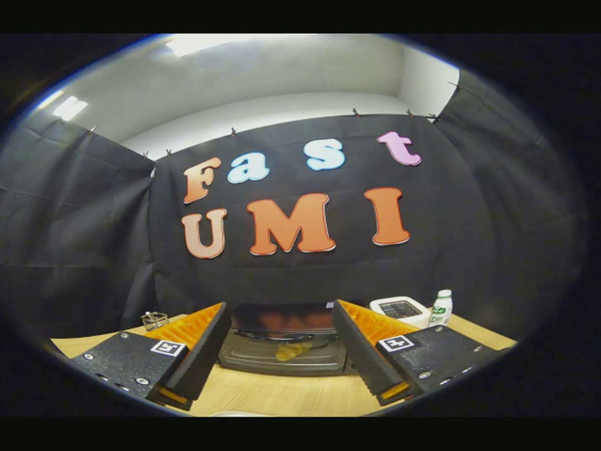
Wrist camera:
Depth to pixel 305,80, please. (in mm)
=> Pixel 305,80 sits 1488 mm from the camera.
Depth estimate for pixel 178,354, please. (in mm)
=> The picture puts pixel 178,354 at a depth of 55 mm.
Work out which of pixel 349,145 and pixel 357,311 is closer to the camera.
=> Between pixel 357,311 and pixel 349,145, the nearer to the camera turns out to be pixel 357,311.
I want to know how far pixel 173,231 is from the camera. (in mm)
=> From where the picture was taken, pixel 173,231 is about 884 mm away.
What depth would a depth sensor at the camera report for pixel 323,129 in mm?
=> Pixel 323,129 lies at roughly 859 mm from the camera.
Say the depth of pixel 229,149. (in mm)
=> Pixel 229,149 has a depth from the camera of 913 mm.
